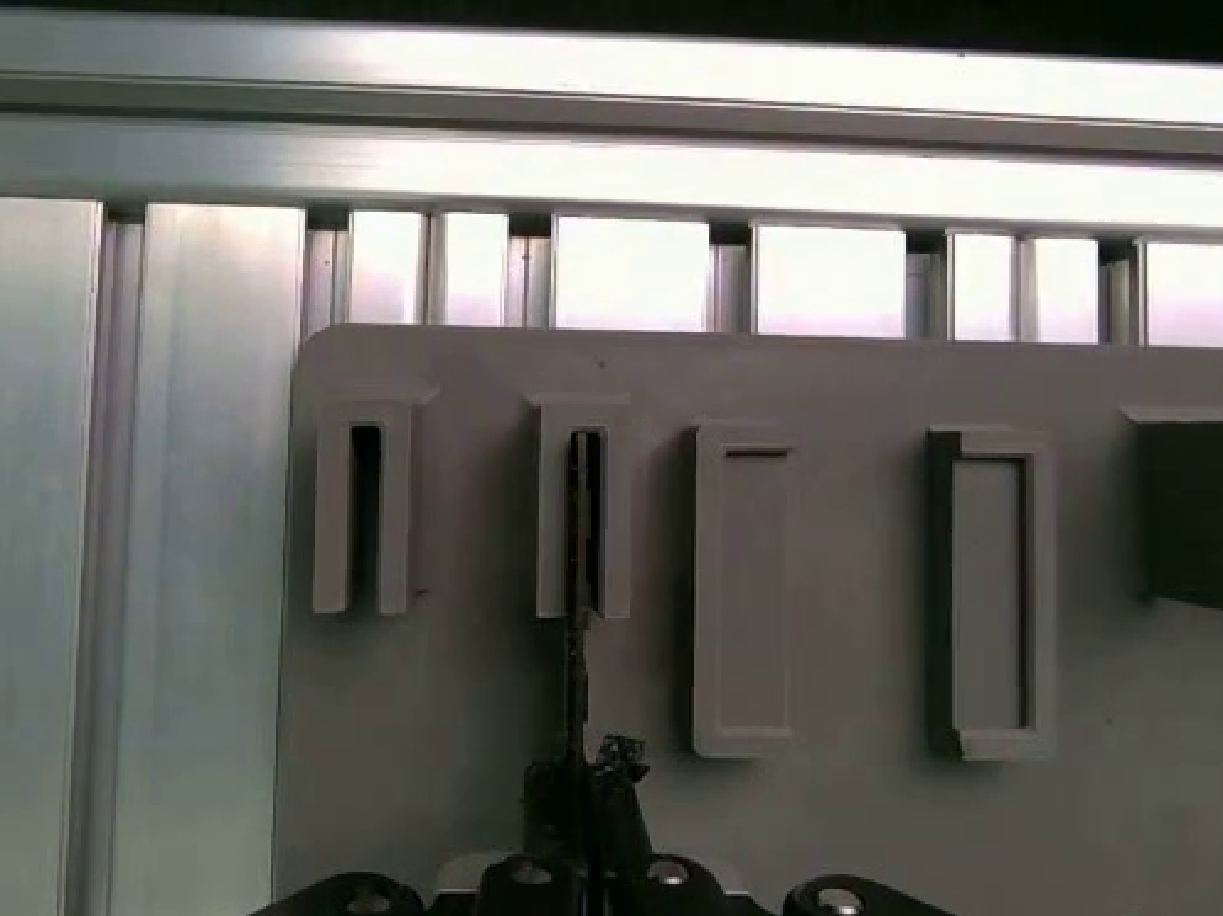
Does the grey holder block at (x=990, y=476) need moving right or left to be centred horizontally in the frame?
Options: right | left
left
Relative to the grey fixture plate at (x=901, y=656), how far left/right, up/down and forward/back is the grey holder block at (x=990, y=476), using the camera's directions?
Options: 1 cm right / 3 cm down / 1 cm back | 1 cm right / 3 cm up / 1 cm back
1 cm right / 3 cm up / 1 cm back
